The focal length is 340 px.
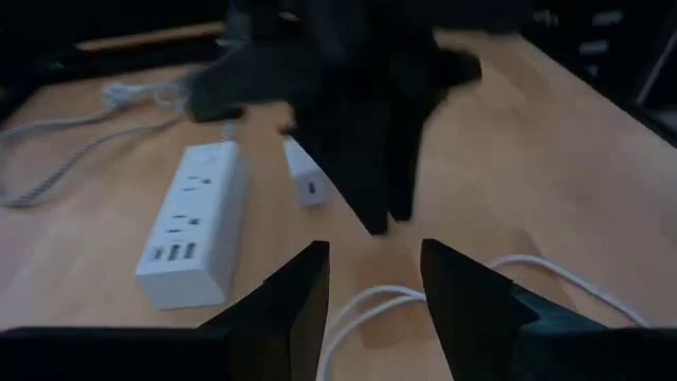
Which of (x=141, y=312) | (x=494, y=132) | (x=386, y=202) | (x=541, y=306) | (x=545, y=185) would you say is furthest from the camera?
(x=494, y=132)

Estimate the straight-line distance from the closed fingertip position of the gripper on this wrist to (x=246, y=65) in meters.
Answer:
0.082

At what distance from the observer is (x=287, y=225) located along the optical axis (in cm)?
28.6

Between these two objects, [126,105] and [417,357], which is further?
[126,105]

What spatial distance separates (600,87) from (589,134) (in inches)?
4.15

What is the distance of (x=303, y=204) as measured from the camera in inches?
11.74

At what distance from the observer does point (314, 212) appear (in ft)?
0.964

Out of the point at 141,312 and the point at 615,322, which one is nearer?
the point at 615,322

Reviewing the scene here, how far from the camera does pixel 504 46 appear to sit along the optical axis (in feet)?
1.626

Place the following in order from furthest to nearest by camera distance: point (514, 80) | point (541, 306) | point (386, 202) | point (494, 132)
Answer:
1. point (514, 80)
2. point (494, 132)
3. point (386, 202)
4. point (541, 306)

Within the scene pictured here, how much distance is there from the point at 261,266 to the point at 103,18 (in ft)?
2.891

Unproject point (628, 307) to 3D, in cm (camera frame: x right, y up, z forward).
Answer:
(18.1, -7.1, 21.3)

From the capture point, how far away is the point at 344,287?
241 mm

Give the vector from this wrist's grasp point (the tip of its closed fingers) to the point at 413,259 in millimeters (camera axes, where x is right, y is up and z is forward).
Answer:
(43, -29, 143)

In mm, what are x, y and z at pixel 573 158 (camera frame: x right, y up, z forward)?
(215, 33, 314)

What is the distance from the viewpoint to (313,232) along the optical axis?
0.278 meters

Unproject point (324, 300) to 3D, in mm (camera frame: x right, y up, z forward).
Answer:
(-5, -28, 90)

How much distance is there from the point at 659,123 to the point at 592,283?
232 millimetres

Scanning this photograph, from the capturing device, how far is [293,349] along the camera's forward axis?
0.060m

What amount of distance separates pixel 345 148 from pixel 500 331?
122 mm

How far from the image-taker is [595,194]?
0.281 m

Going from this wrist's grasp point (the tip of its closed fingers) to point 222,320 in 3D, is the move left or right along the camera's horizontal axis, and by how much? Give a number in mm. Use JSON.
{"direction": "left", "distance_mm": 31}

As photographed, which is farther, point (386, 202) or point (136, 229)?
point (136, 229)

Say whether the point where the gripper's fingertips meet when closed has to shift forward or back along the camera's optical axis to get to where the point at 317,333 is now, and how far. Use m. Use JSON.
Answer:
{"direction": "back", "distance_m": 0.027}

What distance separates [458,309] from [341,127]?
10.4 centimetres

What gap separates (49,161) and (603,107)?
2.010 ft

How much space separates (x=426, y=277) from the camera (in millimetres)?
99
